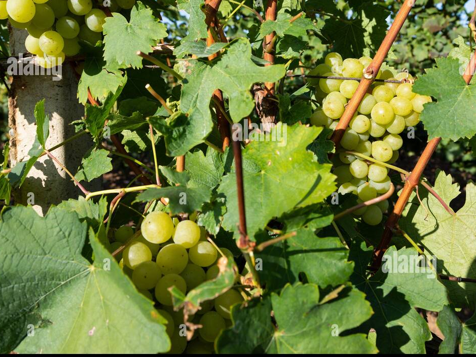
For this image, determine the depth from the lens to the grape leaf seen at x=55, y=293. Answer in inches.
Roughly 14.8 in.
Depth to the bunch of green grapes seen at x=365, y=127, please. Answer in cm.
It's 48.2 cm away.
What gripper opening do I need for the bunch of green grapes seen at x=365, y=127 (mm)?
It measures about 98 mm.
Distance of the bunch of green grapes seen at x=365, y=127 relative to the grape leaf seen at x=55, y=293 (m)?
Around 0.288 m, point to point.
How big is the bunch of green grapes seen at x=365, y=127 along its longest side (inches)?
Maybe 6.0 in.
